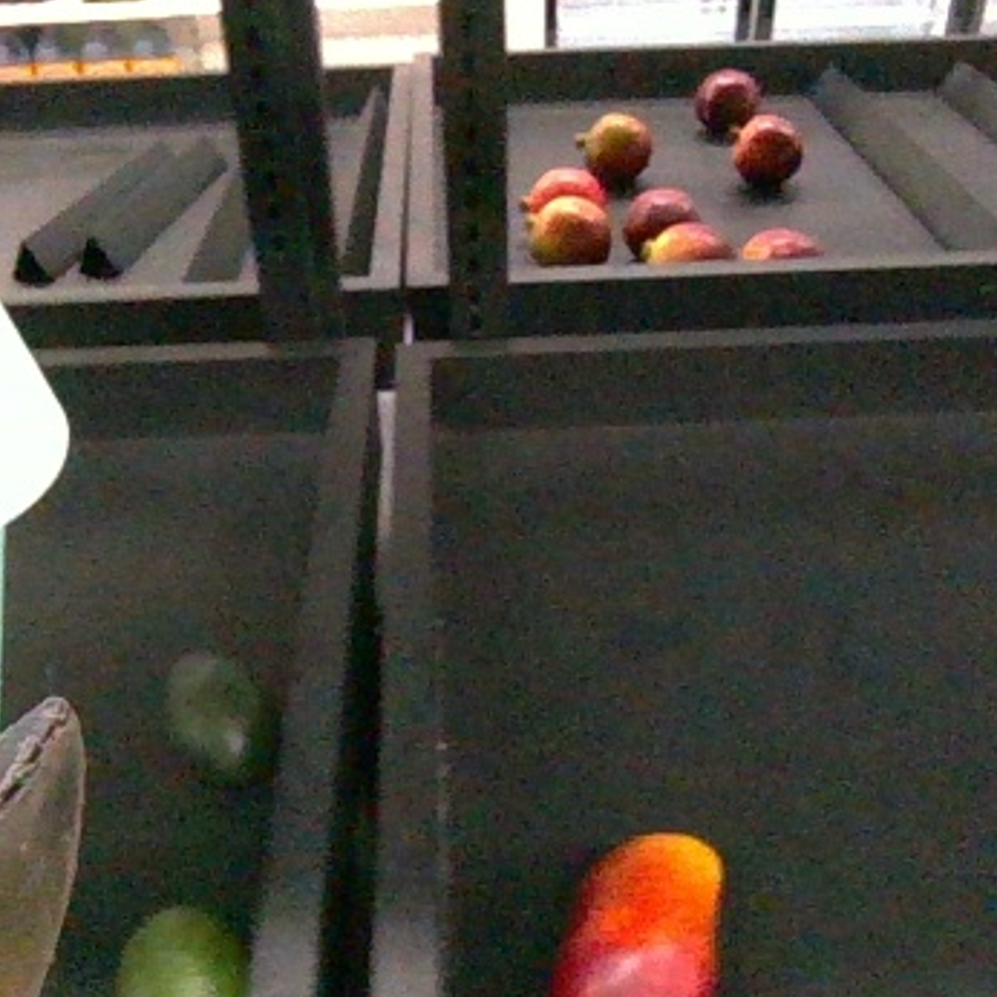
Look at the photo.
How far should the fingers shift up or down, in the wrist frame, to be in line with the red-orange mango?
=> 0.340 m down
